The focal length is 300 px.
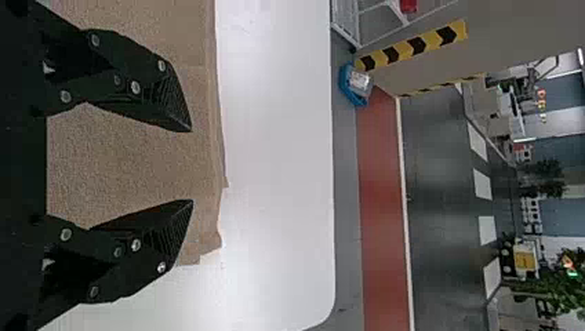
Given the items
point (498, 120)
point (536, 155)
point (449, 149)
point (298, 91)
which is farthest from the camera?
point (536, 155)

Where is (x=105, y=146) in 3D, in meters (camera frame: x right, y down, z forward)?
(-0.157, -0.014, 0.244)

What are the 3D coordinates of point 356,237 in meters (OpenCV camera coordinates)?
(0.428, 0.529, 2.149)

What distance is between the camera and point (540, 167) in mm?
11347

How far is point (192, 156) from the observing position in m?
0.30

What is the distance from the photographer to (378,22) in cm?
226.8

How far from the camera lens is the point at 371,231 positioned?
233.9cm

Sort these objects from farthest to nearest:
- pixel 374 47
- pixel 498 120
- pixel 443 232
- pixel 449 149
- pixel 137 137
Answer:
pixel 498 120
pixel 449 149
pixel 443 232
pixel 374 47
pixel 137 137

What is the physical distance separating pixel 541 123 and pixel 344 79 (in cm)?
1117.4

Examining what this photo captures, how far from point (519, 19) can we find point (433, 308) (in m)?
2.83

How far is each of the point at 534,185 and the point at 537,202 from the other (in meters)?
0.65

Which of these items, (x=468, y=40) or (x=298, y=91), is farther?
(x=468, y=40)

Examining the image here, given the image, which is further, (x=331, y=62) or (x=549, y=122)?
(x=549, y=122)

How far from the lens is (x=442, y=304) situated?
11.338 feet

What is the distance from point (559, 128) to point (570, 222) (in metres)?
3.48

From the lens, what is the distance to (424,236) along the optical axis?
10.741 feet

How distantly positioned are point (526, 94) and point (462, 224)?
708.2 centimetres

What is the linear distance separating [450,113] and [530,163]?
9344 millimetres

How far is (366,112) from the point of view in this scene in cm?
250.3

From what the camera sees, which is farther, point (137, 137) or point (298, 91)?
point (298, 91)

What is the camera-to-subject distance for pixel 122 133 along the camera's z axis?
255mm

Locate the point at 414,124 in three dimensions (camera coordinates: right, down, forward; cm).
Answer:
(136.0, -45.6, 345.5)

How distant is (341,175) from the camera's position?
2.08 meters
